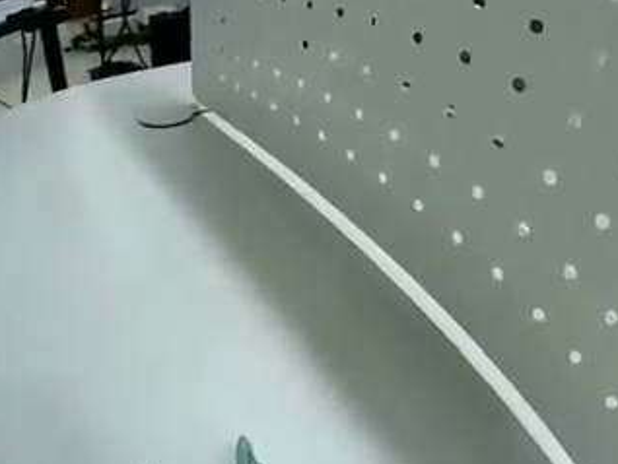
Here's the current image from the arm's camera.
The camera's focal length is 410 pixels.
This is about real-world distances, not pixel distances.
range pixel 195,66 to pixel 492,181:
29.4 centimeters.
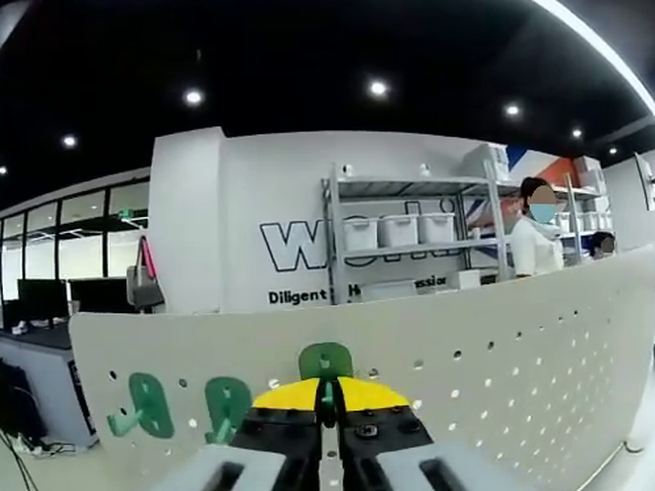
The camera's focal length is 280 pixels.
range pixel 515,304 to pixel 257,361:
15.9 centimeters.
